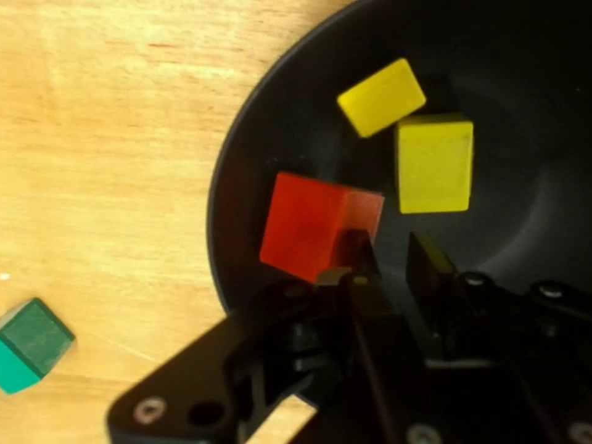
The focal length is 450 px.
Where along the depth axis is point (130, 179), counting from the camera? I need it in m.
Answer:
0.218 m
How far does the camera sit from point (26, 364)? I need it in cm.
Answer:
22.9 cm
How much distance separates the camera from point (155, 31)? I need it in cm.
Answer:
18.8 cm
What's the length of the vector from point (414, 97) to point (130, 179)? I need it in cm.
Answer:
13.6 cm
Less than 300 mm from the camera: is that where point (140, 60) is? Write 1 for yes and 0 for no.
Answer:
1
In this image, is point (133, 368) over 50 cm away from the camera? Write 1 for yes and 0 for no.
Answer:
0
